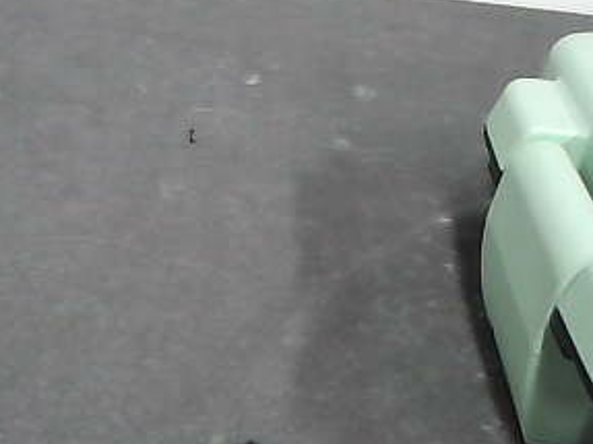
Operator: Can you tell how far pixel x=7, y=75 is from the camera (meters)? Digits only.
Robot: 0.492
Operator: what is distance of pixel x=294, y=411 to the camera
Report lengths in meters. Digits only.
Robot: 0.304
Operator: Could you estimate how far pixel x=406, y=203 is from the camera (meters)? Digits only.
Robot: 0.434
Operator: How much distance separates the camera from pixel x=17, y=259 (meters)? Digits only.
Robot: 0.352
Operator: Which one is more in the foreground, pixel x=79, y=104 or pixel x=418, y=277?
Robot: pixel x=418, y=277
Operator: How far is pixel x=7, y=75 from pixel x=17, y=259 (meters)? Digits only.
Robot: 0.175
